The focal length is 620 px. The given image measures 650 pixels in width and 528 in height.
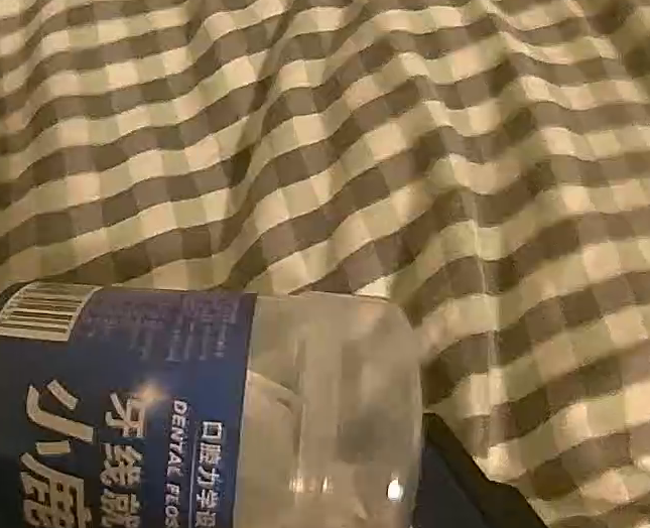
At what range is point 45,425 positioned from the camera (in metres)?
0.090

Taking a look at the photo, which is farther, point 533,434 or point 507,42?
point 507,42

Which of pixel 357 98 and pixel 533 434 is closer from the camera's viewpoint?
pixel 533 434

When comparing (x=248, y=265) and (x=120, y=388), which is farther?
(x=248, y=265)

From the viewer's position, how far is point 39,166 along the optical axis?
168 millimetres

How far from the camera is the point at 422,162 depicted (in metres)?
0.167

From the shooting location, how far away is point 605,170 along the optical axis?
0.166 meters

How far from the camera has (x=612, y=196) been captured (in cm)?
16.2

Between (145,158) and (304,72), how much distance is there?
0.184 ft

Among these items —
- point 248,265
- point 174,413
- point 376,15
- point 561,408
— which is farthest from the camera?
point 376,15

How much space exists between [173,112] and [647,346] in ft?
0.501

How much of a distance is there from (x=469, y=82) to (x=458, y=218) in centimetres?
4.7

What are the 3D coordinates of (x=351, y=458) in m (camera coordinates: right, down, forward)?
(0.005, 0.031, 0.096)

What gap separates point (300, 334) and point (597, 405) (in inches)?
3.13

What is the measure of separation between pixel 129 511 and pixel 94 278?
0.272ft

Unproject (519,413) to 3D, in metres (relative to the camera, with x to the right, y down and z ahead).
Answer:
(0.048, 0.035, 0.141)

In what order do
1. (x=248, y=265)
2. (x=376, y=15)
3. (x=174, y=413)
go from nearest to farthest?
(x=174, y=413) < (x=248, y=265) < (x=376, y=15)

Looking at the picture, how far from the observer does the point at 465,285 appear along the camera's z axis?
15.3 cm

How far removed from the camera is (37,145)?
17.1 cm

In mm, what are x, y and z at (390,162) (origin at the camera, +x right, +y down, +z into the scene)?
(19, -27, 169)

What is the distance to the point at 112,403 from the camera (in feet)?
0.302

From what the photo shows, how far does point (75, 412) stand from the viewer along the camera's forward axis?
0.091m
